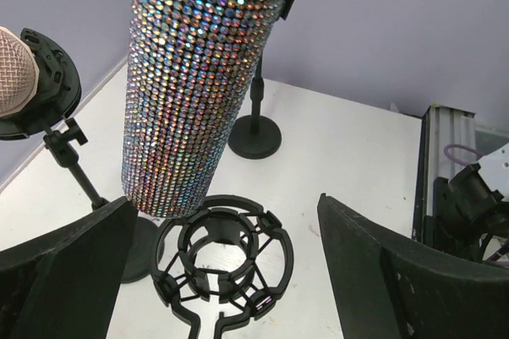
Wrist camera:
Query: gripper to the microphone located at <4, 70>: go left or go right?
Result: Left.
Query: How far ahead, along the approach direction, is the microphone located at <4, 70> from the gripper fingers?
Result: About 6.0cm.
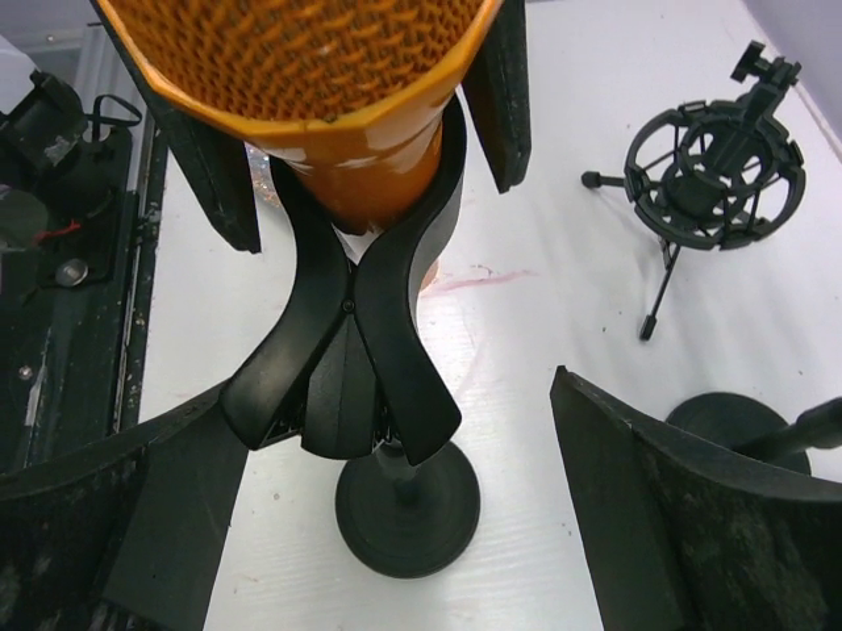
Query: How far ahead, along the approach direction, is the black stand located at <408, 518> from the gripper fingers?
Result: About 5.3cm.
